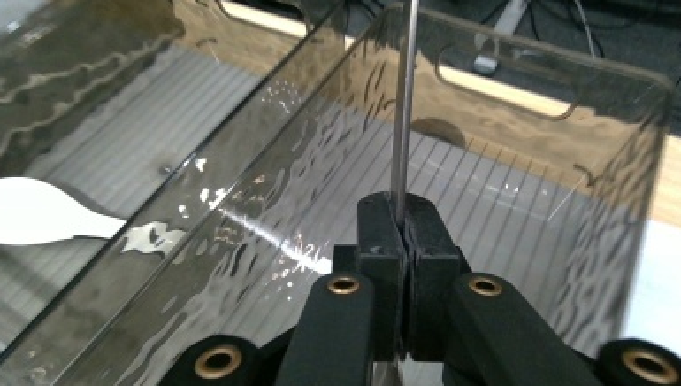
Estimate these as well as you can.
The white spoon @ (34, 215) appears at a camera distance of 0.238 m.
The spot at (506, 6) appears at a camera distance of 1.375 m.
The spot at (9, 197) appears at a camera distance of 0.239 m.
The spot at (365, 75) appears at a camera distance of 0.237 m.
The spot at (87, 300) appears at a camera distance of 0.155 m.
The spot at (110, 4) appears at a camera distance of 0.277 m.
